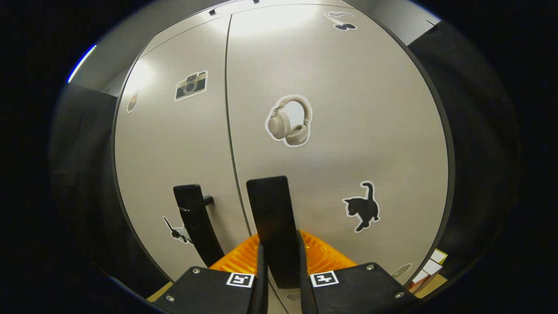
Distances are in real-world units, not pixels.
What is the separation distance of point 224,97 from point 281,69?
0.071m

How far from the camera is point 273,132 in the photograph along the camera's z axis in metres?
0.148

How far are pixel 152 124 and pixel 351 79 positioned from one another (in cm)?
26.0

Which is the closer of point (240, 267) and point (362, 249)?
point (240, 267)

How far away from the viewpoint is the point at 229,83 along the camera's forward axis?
0.154 meters

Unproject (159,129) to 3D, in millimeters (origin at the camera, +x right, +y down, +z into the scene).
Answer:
(-158, -42, 163)

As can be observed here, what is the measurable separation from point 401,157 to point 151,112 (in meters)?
0.325

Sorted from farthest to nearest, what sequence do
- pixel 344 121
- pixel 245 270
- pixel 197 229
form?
pixel 344 121 → pixel 197 229 → pixel 245 270

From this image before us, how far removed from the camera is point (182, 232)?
0.154m

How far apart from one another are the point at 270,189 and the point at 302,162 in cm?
4.8

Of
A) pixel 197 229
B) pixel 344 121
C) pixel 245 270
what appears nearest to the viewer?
pixel 245 270

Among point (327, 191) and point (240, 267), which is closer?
point (240, 267)

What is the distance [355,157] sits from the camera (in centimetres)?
14.0

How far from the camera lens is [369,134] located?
138 millimetres

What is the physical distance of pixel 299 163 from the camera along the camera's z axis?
0.478 feet

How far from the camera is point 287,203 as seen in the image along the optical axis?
0.365 ft

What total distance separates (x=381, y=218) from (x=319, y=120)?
5.39 inches

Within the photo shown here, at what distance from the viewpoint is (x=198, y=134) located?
0.156 metres

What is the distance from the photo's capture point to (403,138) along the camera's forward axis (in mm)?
132

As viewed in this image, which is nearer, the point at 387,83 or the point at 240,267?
the point at 240,267

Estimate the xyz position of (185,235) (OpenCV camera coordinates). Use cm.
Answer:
(-12.2, 11.4, 15.4)

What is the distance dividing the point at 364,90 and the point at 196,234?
0.229m

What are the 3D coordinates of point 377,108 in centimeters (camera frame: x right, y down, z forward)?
(10.4, -5.9, 13.7)
